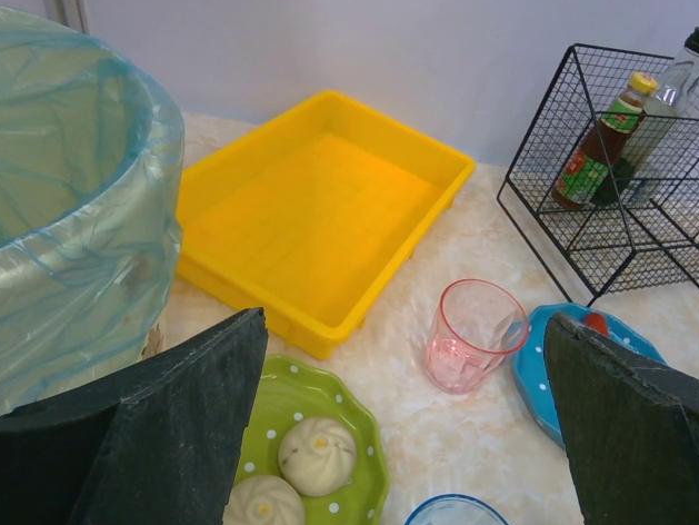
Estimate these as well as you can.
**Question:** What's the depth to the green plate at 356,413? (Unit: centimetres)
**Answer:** It's roughly 41.1 centimetres from the lens.

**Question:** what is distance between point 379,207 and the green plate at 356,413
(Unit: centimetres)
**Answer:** About 30.3 centimetres apart.

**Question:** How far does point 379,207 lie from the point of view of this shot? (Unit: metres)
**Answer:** 0.635 metres.

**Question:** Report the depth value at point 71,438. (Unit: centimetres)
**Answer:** Roughly 6.8 centimetres.

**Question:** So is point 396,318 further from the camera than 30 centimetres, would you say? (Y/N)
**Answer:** Y

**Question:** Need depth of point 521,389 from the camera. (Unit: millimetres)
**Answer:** Its depth is about 458 millimetres.

